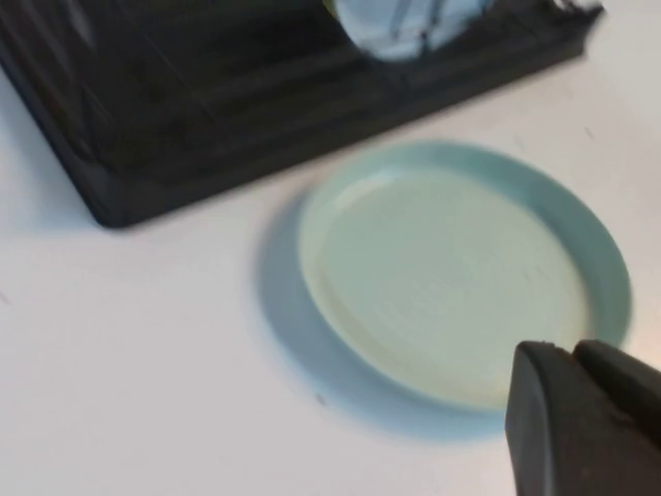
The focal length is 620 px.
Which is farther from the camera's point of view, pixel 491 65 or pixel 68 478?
pixel 491 65

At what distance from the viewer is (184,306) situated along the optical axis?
0.33 m

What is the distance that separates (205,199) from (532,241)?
0.20 meters

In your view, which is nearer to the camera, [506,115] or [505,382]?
[505,382]

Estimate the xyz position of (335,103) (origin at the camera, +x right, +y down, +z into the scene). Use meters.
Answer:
(0.007, -0.098, 0.404)

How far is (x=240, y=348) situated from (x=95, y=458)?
82mm

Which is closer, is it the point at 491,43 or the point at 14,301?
the point at 14,301

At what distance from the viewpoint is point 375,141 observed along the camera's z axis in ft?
1.39

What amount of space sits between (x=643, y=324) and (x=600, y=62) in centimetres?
24.9

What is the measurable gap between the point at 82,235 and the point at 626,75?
0.42 metres

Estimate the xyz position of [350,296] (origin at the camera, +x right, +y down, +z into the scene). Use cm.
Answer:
(1.5, 2.2, 34.1)

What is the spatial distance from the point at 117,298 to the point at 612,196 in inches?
12.20

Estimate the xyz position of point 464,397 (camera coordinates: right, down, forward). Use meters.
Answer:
(0.069, 0.069, 0.309)

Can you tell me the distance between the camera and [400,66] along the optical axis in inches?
16.69

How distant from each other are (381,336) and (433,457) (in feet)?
0.22

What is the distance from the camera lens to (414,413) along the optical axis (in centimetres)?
30.4

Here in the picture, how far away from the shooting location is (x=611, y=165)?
16.71 inches

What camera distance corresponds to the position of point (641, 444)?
0.08 m

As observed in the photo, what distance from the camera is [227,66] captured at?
1.392 ft

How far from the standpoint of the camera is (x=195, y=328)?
0.32m

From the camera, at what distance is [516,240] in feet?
1.24
